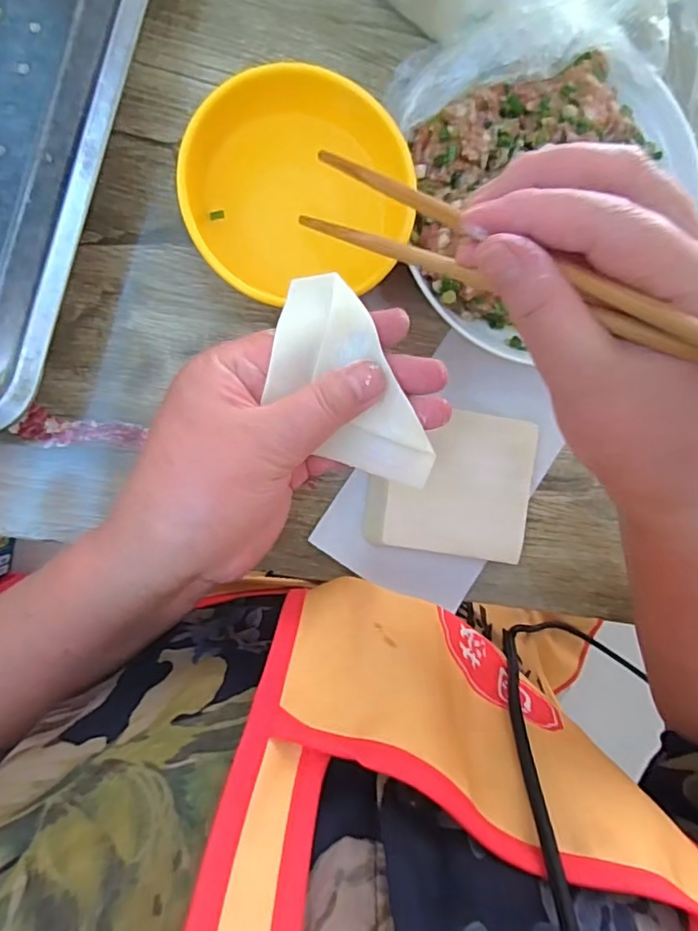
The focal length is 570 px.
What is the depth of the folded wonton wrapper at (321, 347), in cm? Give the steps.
Edge pixels: (312, 276), (412, 487)
Real span ≈ 10.2 cm
Apparent span = √((412 − 312)² + (487 − 276)²) = 233 px
Distance from the camera = focal length × real span ÷ apparent span = 570 × 10.2 ÷ 233 = 25.0 cm
